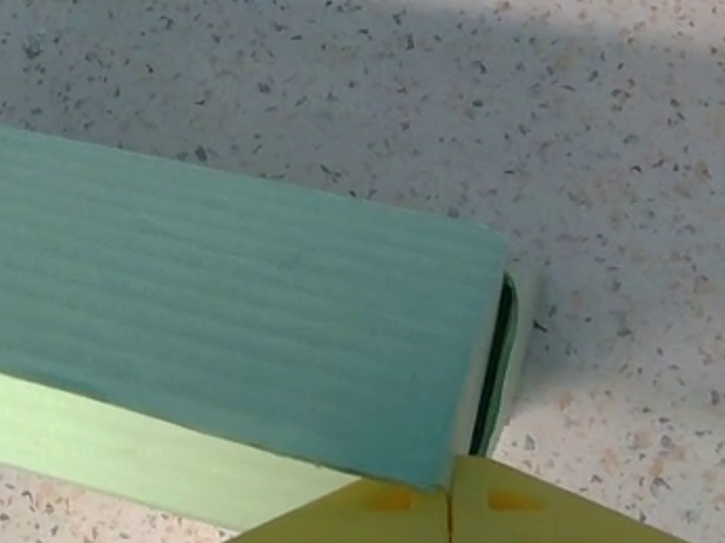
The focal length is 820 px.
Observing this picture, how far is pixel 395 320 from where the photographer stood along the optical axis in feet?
0.313

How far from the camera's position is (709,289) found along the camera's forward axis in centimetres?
19.7

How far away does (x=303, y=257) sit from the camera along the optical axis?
0.336ft

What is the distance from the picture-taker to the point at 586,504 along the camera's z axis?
7.9cm

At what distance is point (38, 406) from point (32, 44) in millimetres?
200

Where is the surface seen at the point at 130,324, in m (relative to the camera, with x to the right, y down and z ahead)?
(-0.026, 0.006, 0.097)

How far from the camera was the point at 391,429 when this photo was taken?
0.286ft

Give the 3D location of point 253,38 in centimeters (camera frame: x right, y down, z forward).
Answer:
(-3.2, -7.0, 24.4)

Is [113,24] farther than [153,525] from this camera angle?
Yes

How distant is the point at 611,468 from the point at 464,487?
0.127 metres

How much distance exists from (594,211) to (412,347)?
129mm

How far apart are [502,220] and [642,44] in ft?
0.201

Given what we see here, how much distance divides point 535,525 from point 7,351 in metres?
0.061

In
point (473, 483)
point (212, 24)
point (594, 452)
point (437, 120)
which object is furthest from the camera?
point (212, 24)

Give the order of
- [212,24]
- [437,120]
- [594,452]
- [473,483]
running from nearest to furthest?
[473,483] < [594,452] < [437,120] < [212,24]

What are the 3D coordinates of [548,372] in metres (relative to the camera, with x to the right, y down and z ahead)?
(0.047, 0.025, 0.205)

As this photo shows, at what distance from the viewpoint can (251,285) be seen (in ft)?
0.328

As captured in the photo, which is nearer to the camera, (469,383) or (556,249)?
(469,383)

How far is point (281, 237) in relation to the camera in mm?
105

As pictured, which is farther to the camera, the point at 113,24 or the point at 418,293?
the point at 113,24

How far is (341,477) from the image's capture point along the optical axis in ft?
0.286

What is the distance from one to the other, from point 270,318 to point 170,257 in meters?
0.016

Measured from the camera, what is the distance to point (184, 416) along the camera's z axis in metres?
0.090
